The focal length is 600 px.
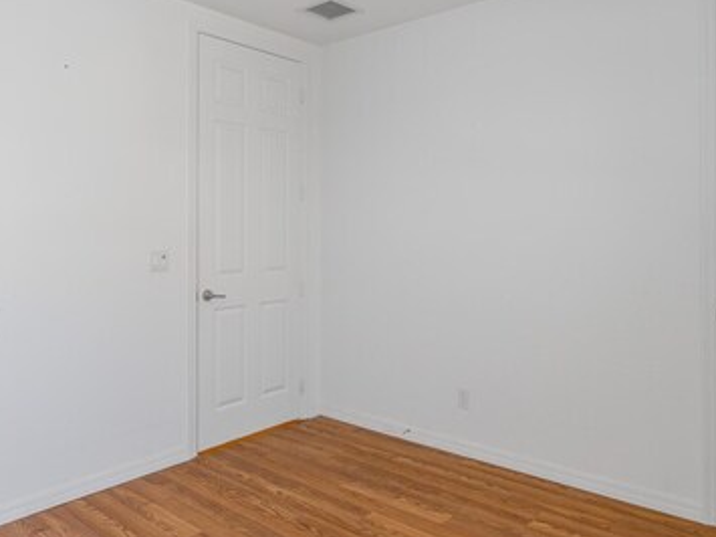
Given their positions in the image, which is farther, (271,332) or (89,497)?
(271,332)

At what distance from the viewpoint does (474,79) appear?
3.54 m

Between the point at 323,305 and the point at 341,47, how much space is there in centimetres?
188

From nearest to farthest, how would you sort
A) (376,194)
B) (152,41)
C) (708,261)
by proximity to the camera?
(708,261)
(152,41)
(376,194)

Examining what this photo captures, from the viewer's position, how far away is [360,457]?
371 centimetres

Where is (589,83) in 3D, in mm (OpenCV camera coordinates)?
(1221, -975, 3085)

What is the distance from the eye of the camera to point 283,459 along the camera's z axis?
3684mm

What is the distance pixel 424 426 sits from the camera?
392cm

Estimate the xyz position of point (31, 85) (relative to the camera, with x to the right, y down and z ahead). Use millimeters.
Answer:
(-1586, -893, 2912)

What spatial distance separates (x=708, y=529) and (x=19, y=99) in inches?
148

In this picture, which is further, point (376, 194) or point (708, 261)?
point (376, 194)

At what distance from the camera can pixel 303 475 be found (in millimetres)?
3439

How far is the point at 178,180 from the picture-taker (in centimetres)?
355

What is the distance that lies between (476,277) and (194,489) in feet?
6.36

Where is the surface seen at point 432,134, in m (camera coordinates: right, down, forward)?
(0.48, -0.86, 3.78)

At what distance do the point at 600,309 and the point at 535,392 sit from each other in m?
0.61

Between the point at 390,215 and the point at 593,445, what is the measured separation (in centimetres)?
184

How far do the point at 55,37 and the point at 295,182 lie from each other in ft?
5.87

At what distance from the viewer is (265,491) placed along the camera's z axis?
3.24m

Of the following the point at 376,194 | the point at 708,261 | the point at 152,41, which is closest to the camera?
the point at 708,261

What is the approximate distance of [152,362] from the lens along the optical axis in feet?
11.5

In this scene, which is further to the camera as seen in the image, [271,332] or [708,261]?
[271,332]

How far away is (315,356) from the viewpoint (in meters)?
4.52
